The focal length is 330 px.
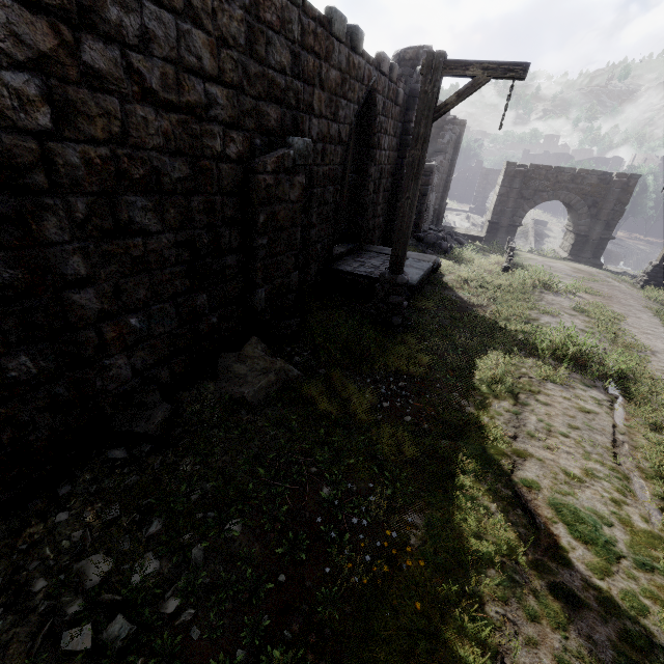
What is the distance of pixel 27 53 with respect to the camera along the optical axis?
2.40 meters

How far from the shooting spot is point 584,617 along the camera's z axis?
8.71ft

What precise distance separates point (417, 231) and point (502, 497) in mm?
15166

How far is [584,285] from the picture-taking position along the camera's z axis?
1169 centimetres

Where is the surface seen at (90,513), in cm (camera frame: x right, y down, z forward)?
(-230, 173, 317)

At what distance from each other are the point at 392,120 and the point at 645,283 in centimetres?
1337

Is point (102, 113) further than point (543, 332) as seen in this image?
No

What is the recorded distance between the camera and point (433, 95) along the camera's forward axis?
5.36 meters

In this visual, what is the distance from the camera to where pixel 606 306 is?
383 inches

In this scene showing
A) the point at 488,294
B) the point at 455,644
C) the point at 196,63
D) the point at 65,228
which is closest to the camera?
the point at 455,644

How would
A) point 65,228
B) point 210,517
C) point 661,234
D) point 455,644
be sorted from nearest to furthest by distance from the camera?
point 455,644 → point 65,228 → point 210,517 → point 661,234

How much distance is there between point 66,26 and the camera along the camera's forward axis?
2.57 metres

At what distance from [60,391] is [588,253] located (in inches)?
1117

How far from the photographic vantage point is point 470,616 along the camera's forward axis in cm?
257

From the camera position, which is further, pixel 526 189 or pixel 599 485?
pixel 526 189

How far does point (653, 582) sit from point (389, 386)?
3397 mm

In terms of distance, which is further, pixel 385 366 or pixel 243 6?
pixel 385 366

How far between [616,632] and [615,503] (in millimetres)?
1466

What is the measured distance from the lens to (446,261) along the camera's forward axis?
13.0 metres

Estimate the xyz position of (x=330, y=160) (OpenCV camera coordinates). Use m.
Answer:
(-0.03, -3.76, 7.26)

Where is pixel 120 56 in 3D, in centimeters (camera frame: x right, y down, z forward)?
(-188, -245, 296)

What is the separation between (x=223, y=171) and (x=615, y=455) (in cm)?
638

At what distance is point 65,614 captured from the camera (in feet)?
8.19
